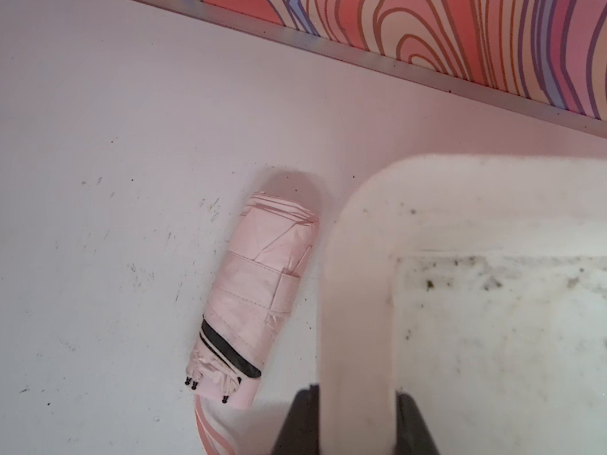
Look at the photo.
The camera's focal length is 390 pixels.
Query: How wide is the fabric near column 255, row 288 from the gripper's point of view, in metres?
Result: 0.06 meters
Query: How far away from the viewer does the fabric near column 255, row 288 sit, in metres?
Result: 0.30 meters
